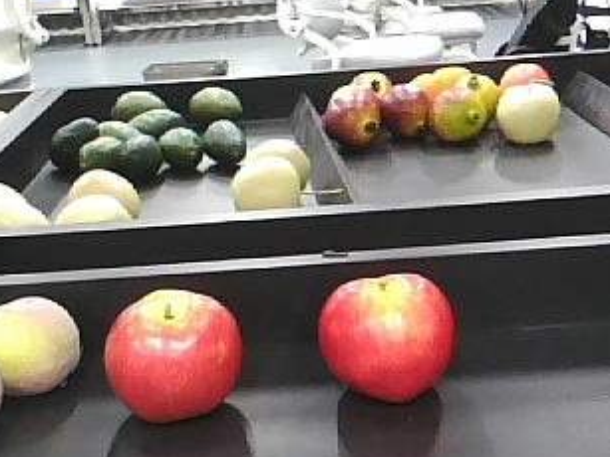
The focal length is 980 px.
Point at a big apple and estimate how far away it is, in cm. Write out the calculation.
Location: (175, 346)
Edges: (104, 356), (241, 356)
Size in the image = 241 - 104 = 137 px
Physical size ≈ 9.6 cm
Distance from the camera = focal length * physical size / size in the image = 980 * 9.6 / 137 = 68.7 cm
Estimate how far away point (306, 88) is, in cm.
153.6
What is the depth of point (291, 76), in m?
1.540
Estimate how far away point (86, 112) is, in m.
1.532
